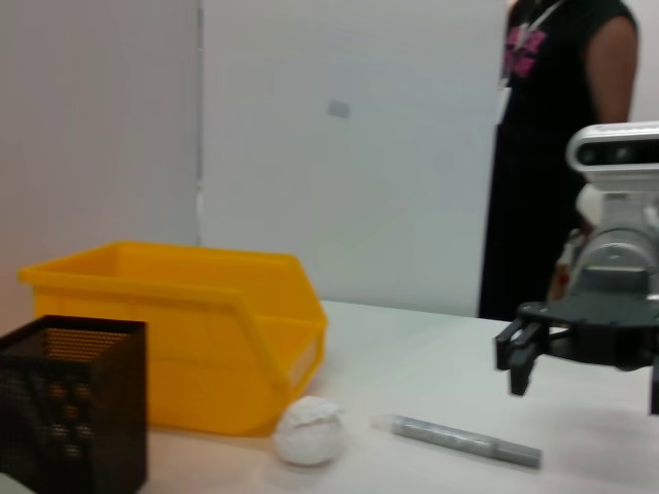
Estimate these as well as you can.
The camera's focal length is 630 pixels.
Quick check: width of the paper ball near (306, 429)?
0.050m
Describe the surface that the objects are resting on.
The objects are resting on a smooth white tabletop.
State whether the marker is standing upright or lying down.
Lying down
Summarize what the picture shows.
A yellow bin, a black mesh holder, a crumpled white ball and a gray marker sit on a white table, with part of a robot arm on the right and a person in dark clothing behind a white partition.
